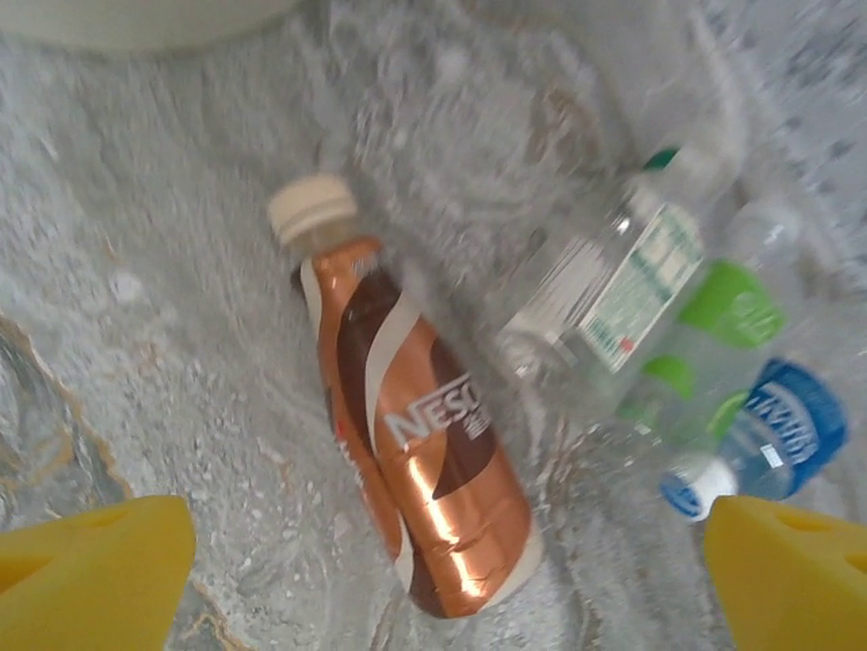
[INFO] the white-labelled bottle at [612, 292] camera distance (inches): 8.1
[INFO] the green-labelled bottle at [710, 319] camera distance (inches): 9.3
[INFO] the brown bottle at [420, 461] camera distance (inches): 6.9
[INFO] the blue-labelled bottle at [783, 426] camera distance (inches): 9.7
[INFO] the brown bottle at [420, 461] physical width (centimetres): 5.1
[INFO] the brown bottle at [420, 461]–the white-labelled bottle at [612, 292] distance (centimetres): 9.8
